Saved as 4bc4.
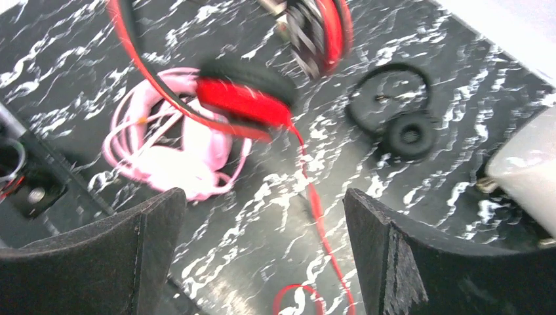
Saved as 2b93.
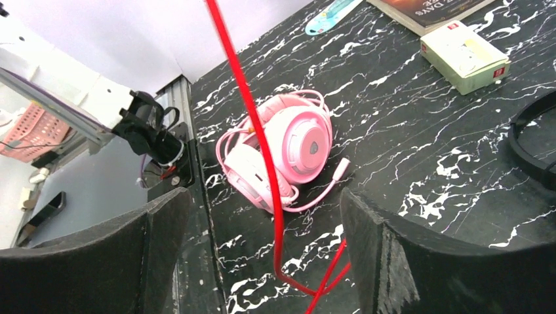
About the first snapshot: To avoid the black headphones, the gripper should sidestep left.
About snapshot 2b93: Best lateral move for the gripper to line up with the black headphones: right.
